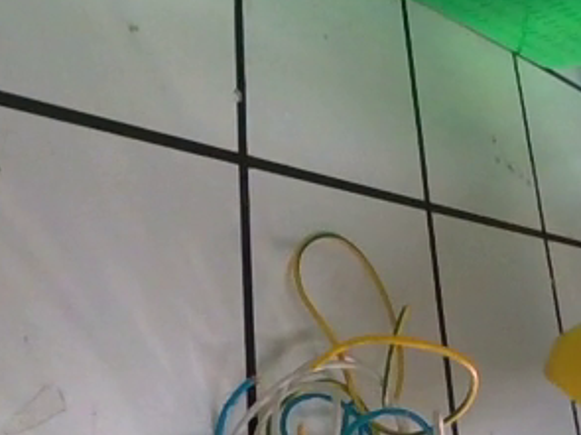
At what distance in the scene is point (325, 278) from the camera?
10.12 inches

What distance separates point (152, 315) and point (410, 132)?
0.490ft

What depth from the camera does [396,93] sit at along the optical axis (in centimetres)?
31.2

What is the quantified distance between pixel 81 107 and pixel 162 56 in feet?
0.112

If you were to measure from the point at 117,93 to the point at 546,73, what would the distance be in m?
0.296

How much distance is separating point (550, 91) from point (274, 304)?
0.260m

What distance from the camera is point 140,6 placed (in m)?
0.222

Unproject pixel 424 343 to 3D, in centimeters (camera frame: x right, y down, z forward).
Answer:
(4.5, 4.2, 26.9)

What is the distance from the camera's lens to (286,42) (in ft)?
0.879

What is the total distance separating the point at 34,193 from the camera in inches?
7.34

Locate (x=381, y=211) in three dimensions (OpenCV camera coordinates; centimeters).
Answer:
(3.3, -0.3, 28.7)

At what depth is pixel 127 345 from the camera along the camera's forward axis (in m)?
0.198

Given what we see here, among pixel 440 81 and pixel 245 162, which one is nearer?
pixel 245 162

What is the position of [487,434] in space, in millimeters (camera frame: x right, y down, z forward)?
(75, 81, 306)

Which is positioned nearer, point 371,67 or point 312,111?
point 312,111

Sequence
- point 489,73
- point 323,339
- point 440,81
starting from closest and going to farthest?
1. point 323,339
2. point 440,81
3. point 489,73

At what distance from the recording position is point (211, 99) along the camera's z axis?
235 mm

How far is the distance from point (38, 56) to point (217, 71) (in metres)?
0.062

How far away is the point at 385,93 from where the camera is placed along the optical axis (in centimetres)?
30.6

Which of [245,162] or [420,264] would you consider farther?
[420,264]

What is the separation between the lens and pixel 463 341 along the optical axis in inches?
12.13

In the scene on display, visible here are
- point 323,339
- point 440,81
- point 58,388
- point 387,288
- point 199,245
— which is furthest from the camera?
point 440,81
